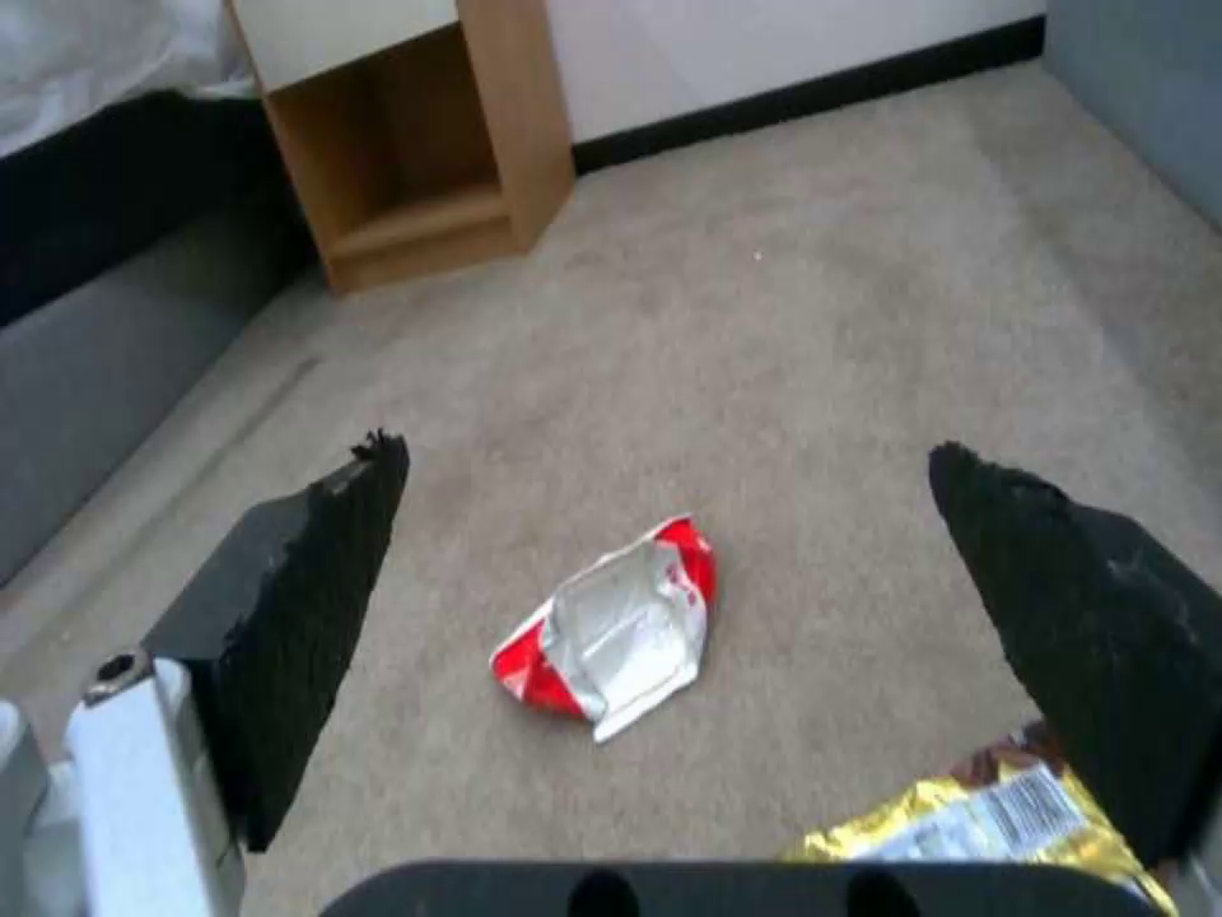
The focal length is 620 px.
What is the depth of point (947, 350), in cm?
54.1
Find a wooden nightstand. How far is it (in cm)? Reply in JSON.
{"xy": [407, 154], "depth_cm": 131.3}
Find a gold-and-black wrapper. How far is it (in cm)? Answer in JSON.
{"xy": [969, 815], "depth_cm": 28.4}
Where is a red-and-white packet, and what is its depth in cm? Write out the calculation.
Position in the image: (611, 632)
Endpoints: (523, 703), (715, 573)
Size in pixels = √((715 - 523)² + (703 - 573)²) = 232 px
True size ≈ 13.7 cm
Distance = focal length · true size / size in pixels = 620 · 13.7 / 232 = 36.6 cm
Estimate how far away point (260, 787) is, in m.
0.077
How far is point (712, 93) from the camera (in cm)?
115.9
